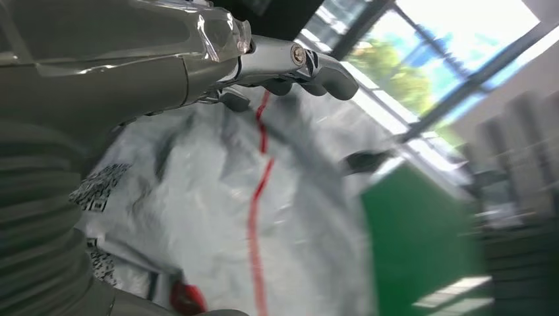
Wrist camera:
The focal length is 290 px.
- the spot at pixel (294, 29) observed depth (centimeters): 32.5
